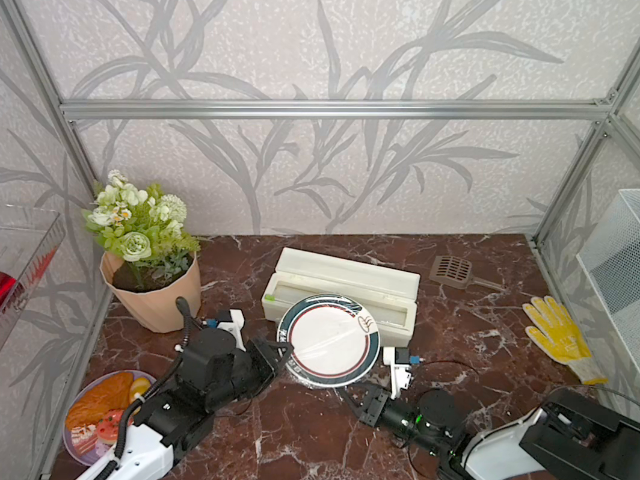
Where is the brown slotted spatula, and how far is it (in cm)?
(453, 270), 112.7 cm
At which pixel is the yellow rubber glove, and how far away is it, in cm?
(553, 339), 101.6 cm
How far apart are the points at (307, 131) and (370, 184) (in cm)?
22.7
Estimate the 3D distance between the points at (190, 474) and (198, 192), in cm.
67.8
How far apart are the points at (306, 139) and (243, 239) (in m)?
0.34
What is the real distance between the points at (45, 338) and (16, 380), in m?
0.12
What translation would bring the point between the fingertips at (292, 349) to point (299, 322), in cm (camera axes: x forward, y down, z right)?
3.4, -4.4, 1.1
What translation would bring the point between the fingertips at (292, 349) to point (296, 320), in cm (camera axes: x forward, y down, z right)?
3.3, -4.8, 0.5
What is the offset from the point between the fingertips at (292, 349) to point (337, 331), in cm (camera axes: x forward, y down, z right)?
2.0, -2.9, 8.0
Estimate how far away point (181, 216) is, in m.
0.90
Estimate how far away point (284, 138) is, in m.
1.04
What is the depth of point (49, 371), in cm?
95.4
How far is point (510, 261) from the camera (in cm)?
118.5
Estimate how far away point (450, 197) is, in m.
1.18
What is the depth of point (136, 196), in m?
0.86
